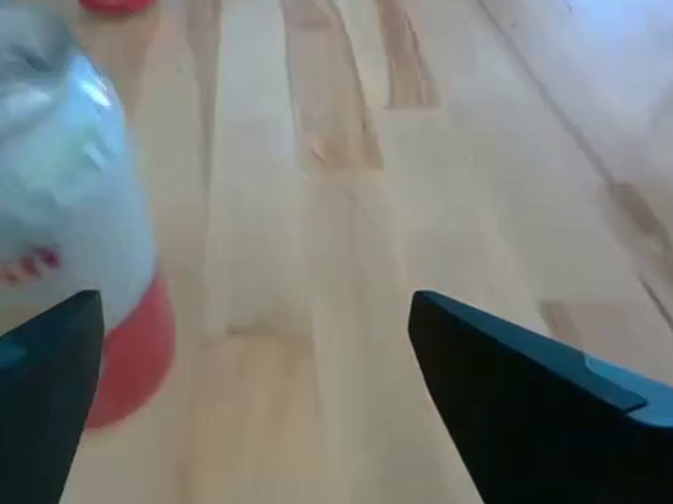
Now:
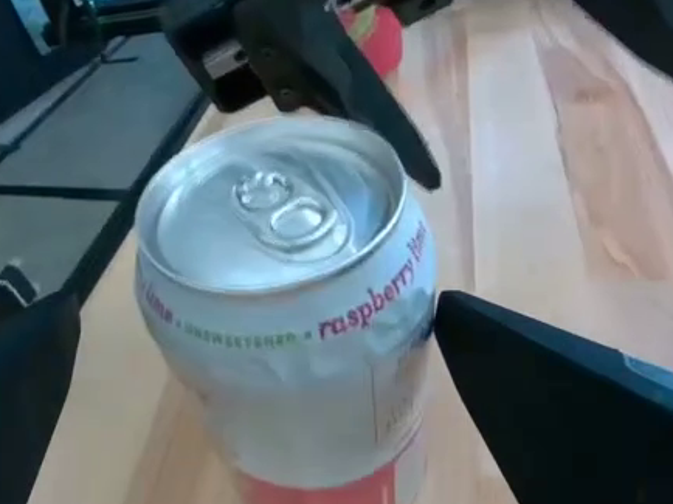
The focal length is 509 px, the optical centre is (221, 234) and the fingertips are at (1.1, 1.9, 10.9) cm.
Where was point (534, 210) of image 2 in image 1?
[262, 120]
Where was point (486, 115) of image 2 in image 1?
[232, 43]
